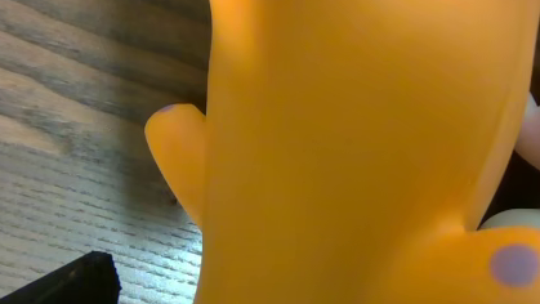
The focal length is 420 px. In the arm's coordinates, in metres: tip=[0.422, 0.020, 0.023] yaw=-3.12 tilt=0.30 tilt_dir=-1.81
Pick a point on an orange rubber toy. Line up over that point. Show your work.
Orange rubber toy: at (333, 171)
Going straight down, the gripper lands at: (304, 276)
Error right in the picture ≈ 0.004 m
Error up in the picture ≈ 0.030 m
Picture right, in the arm's axes = (cos(yaw), sin(yaw)) = (cos(-3.12), sin(-3.12)) = (-1.000, -0.022)
Picture up, in the arm's axes = (-sin(yaw), cos(yaw)) = (0.022, -1.000)
Move = error right × picture right + error up × picture up = 0.004 × (-1.000, -0.022) + 0.030 × (0.022, -1.000) = (-0.003, -0.030) m
New position = tip + move = (0.422, 0.020) + (-0.003, -0.030) = (0.419, -0.010) m
Distance to move = √((-0.003)² + (-0.030)²) = 0.030 m
Lined up to begin with (within 0.02 m)? 0.030 ≥ 0.02, so no
